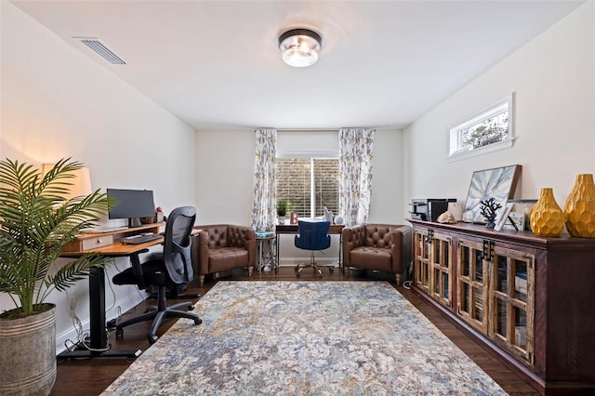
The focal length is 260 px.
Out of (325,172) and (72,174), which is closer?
(72,174)

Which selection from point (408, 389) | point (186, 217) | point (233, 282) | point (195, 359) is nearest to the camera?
point (408, 389)

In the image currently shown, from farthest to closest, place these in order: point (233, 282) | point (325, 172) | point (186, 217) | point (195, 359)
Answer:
point (325, 172), point (233, 282), point (186, 217), point (195, 359)

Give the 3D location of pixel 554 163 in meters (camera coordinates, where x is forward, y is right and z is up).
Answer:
(2.09, 2.03, 0.27)

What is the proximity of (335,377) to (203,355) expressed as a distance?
1.07m

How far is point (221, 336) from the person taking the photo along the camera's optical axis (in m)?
2.43

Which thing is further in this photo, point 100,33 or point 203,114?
point 203,114

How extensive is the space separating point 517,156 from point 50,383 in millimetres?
4027

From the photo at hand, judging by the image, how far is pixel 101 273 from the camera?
216 centimetres

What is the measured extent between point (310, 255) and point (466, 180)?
9.71ft

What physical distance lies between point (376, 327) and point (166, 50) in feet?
10.7

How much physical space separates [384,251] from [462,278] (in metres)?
1.65

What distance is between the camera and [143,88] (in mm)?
3232

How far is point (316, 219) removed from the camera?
17.3 feet

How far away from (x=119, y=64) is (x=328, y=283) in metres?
3.68

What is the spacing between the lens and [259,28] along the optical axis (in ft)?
6.84

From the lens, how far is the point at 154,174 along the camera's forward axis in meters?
3.71

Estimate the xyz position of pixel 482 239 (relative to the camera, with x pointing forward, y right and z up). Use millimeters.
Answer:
(2301, 1602, -359)

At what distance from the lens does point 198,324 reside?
2668 mm

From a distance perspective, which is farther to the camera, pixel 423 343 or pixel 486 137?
pixel 486 137

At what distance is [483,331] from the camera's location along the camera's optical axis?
7.38 feet

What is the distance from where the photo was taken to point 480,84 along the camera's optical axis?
9.57ft

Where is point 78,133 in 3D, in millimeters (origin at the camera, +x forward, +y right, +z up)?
(2480, -2049, 605)
